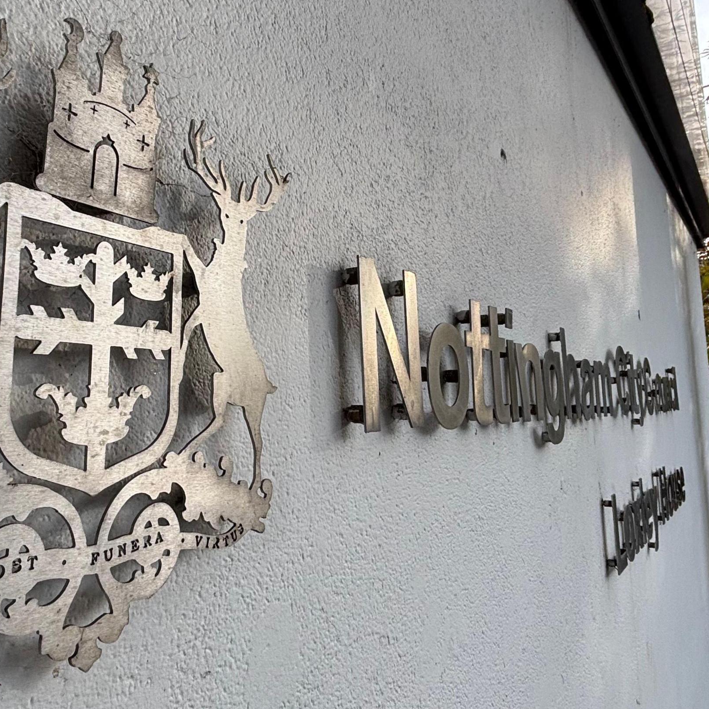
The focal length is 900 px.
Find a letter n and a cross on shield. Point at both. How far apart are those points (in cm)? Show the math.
Letter n: at (391, 343), depth ≈ 97.3 cm
Cross on shield: at (97, 320), depth ≈ 58.4 cm
Difference across the image ≈ 24.5 cm
Depth difference = 97.3 - 58.4 = 38.9 cm
Total distance = √(difference across the image² + depth difference²) = √(24.5² + 38.9²) = 46.0 cm
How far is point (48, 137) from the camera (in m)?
0.575
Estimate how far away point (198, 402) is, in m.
0.718
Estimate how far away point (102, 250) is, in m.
0.589
